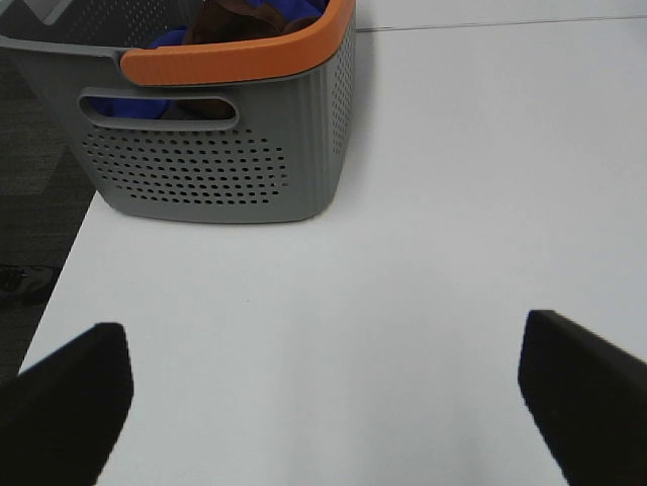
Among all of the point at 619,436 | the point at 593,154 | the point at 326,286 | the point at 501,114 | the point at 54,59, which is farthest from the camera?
the point at 501,114

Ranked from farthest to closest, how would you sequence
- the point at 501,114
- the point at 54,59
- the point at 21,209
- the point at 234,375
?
the point at 21,209
the point at 501,114
the point at 234,375
the point at 54,59

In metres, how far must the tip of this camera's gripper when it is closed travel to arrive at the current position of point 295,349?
0.28

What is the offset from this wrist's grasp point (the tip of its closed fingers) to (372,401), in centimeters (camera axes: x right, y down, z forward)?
(3.7, 9.9, 24.3)

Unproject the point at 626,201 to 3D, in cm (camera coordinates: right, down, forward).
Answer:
(28.4, -1.8, 47.1)

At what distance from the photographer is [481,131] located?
1.805ft

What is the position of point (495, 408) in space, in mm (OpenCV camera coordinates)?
(123, 132, 355)

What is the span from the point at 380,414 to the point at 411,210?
0.20m

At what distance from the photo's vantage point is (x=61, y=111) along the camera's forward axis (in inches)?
15.31

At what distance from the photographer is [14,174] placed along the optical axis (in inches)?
62.99

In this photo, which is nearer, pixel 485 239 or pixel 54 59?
pixel 54 59

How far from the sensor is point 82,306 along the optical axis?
1.428 ft

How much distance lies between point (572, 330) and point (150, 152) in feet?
1.21

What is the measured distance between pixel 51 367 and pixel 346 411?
295 millimetres

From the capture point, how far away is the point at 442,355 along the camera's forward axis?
38.3 cm

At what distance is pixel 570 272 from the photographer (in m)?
0.42

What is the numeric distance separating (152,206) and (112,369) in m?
0.38

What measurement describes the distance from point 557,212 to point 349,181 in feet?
0.65

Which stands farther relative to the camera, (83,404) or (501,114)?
(501,114)

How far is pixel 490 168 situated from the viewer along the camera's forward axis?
51.2 centimetres

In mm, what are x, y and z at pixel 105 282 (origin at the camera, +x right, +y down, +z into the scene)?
(-194, 56, 450)

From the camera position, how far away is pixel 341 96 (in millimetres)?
455

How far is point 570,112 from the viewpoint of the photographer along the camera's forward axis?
561 millimetres

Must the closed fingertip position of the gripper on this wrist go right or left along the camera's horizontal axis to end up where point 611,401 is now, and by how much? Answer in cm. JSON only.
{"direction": "right", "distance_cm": 5.1}

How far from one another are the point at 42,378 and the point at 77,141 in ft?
1.22

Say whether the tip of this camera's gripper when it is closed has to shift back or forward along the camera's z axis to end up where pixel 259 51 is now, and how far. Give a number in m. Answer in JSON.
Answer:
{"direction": "forward", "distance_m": 0.202}

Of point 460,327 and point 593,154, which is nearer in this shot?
point 460,327
